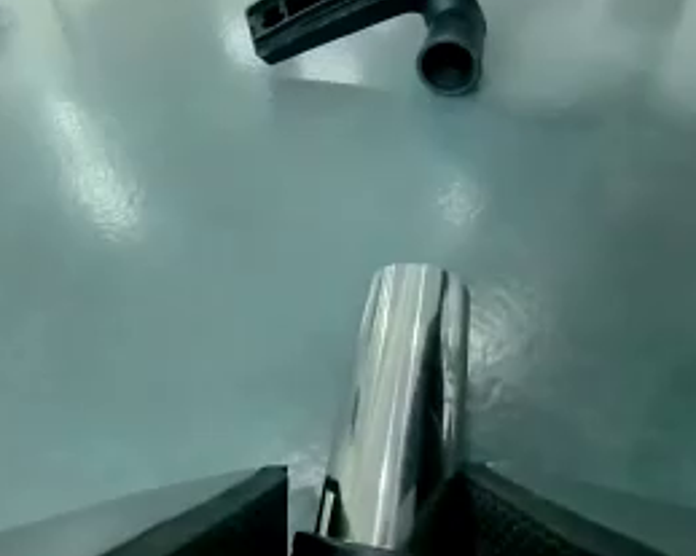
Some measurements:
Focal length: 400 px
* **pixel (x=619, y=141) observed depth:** 18.0 cm
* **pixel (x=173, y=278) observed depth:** 16.2 cm
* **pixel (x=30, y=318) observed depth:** 16.0 cm
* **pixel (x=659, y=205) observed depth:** 15.5 cm
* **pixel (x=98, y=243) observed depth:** 18.0 cm
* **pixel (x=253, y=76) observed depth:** 25.4 cm
